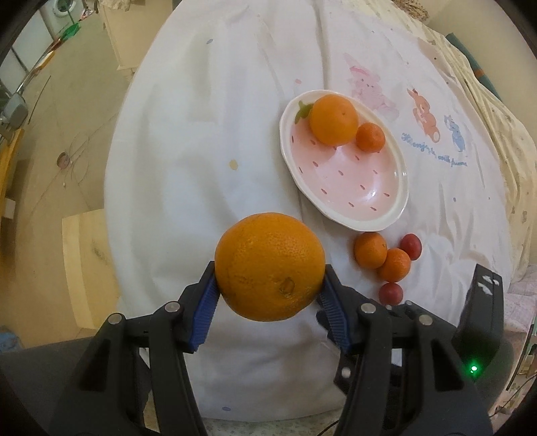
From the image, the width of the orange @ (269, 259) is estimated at five centimetres.
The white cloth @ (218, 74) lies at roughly eighteen centimetres from the camera.
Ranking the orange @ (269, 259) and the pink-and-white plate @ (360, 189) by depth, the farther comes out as the pink-and-white plate.
